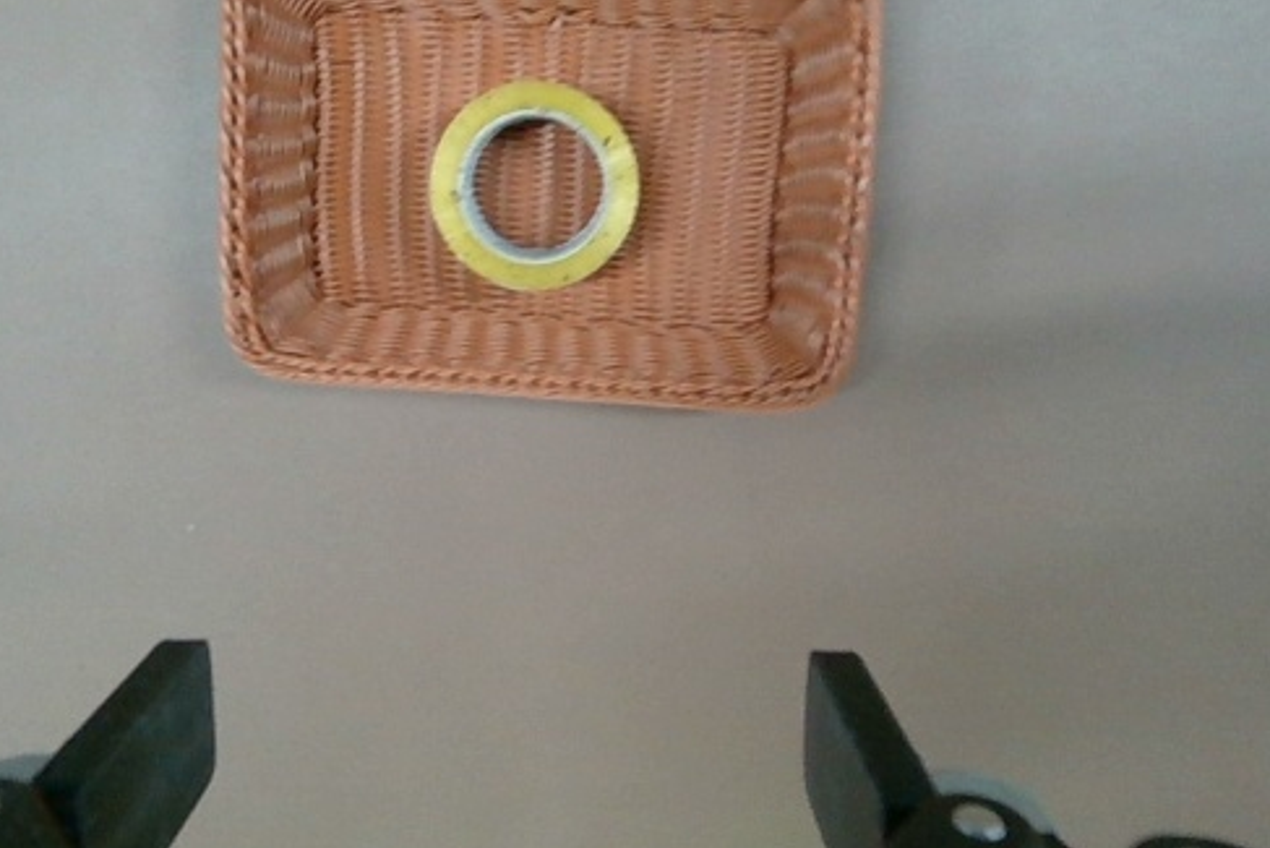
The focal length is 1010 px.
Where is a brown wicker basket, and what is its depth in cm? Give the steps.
Location: (731, 53)
Edge pixels: (223, 141), (868, 184)
Apparent span = sqrt((868 - 223)**2 + (184 - 141)**2) = 646 px
True span ~ 34.4 cm
Distance = focal length * true span / apparent span = 1010 * 34.4 / 646 = 53.8 cm
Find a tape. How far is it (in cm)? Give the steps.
Location: (522, 103)
Edge pixels: (534, 82), (534, 290)
Apparent span = 290 - 82 = 208 px
True span ~ 11.3 cm
Distance = focal length * true span / apparent span = 1010 * 11.3 / 208 = 54.9 cm
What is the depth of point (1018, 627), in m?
0.641
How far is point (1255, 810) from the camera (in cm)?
65.9
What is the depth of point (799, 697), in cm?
65.0
